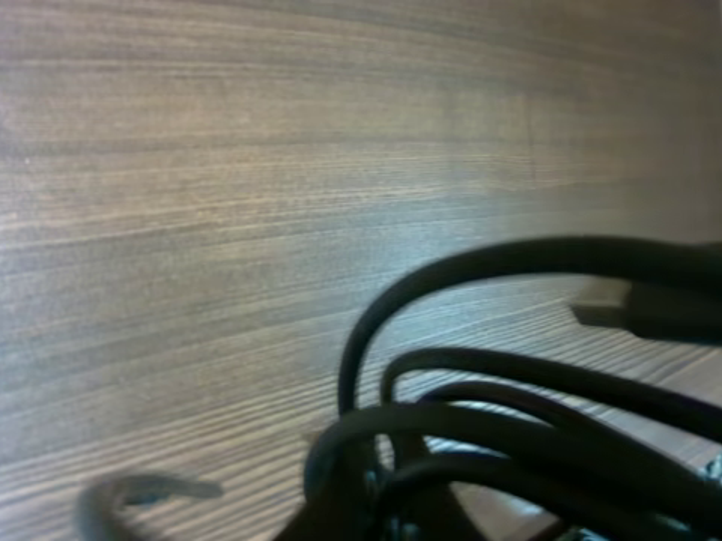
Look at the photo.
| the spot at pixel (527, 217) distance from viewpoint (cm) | 49.0 |
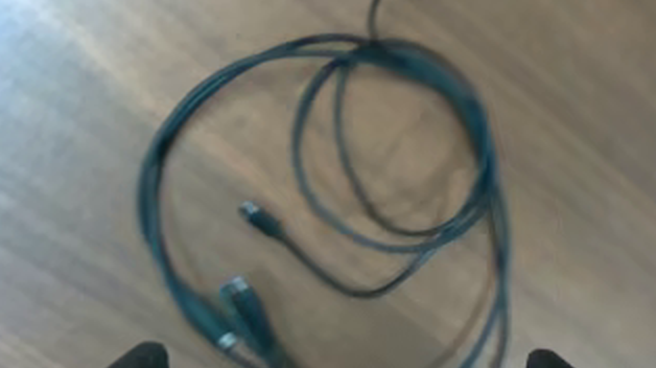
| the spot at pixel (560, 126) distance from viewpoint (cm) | 41.2 |
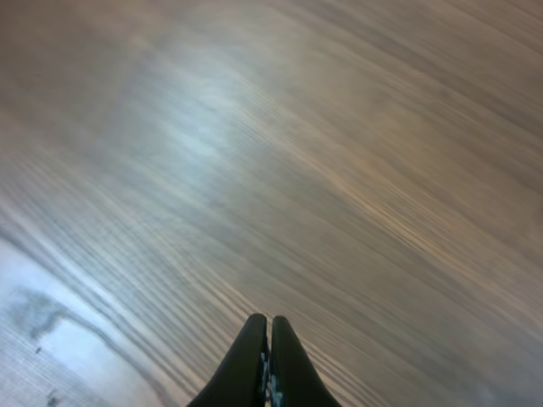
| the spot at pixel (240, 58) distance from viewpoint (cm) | 33.9 |
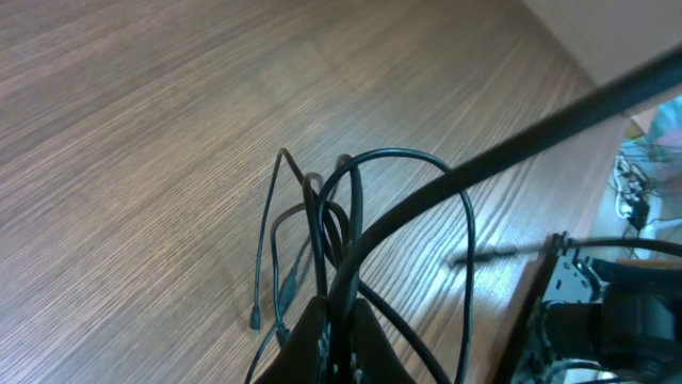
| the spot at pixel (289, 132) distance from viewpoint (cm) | 39.9 |
